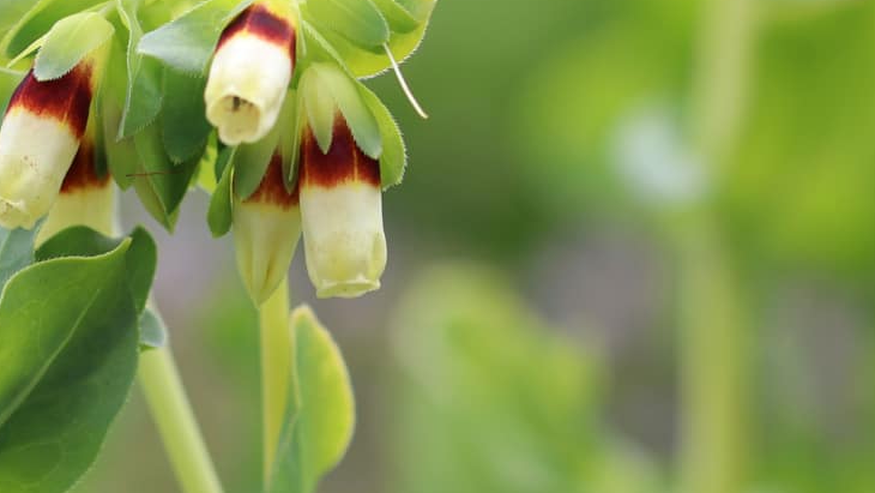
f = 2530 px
(1) I want the depth gap: how far behind the flower cluster at <209, 89> is the thick stem at <193, 467>?
a. 5.1cm b. 7.7cm
Solution: a
(2) If I drew a straight line from the cream flower tube at <341, 215> to the flower cluster at <209, 89>, how long would it be, in cm?
Solution: 2.0cm
(3) Tell me how far into the scene the cream flower tube at <341, 215> sits, measured from the camera.
a. 25.5cm b. 16.1cm
Solution: a
(4) Please give distance of the thick stem at <193, 467> from the point at <235, 90>.
a. 2.4cm b. 4.0cm c. 1.4cm d. 6.8cm
Solution: d
(5) What's the distance from my viewpoint to the point at <230, 104>?
a. 25.1cm b. 9.3cm c. 15.2cm
Solution: a
(6) Please report the distance between the lens and the point at <151, 160>.
a. 26.3cm b. 15.0cm c. 8.6cm
Solution: a
